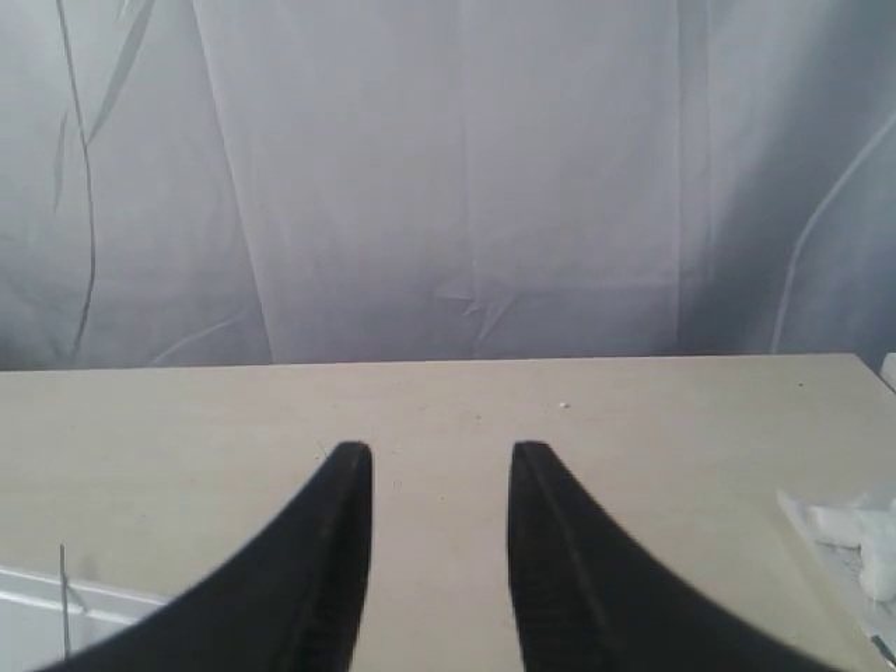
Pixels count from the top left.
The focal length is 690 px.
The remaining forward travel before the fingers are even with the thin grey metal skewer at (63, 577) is 26 centimetres.
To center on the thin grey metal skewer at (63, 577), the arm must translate left.
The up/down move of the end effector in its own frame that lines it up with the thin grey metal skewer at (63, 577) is 24 centimetres down.
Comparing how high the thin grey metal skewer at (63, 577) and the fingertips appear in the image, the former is lower.
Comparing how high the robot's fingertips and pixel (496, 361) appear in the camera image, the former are lower.
